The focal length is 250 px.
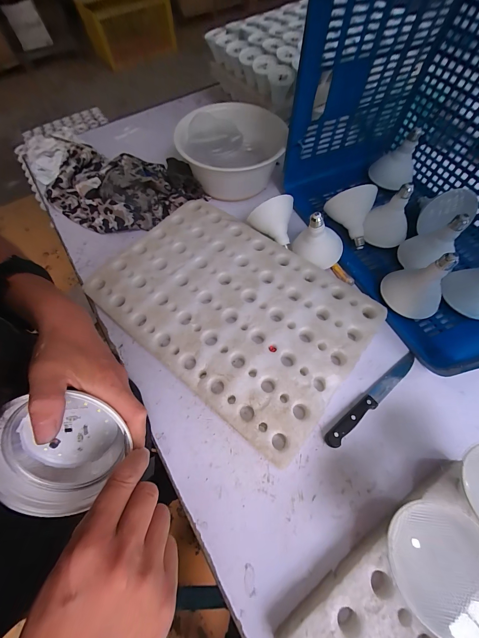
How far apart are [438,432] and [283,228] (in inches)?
20.32

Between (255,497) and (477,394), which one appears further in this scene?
(477,394)

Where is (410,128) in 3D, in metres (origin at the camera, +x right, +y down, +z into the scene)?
(0.436, -0.487, 0.635)

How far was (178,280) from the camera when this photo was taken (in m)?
0.55

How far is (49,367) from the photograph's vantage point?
0.19 m

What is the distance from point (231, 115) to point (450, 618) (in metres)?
1.03

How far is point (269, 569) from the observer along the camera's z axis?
360 mm

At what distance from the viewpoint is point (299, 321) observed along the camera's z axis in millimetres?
498

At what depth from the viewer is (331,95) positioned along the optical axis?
52.8 centimetres

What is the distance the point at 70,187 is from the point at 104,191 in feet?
0.57

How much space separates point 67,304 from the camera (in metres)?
0.25

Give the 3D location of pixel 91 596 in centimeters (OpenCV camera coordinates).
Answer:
(-7.6, 14.2, 12.8)

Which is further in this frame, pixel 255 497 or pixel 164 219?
pixel 164 219

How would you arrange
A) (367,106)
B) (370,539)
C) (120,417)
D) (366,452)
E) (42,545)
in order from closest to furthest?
(120,417) < (42,545) < (370,539) < (366,452) < (367,106)

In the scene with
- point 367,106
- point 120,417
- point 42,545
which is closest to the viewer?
point 120,417

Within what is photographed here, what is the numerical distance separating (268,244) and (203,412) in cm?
39.5

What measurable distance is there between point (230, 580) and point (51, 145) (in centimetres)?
111.5

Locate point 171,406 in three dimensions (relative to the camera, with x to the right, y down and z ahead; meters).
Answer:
(-0.127, 0.164, 0.465)

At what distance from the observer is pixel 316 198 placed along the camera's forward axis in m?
0.68

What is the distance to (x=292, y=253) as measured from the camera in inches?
22.42

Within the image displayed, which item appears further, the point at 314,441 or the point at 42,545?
the point at 314,441

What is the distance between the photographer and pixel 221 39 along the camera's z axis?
622 mm

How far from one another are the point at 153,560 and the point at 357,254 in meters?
0.62
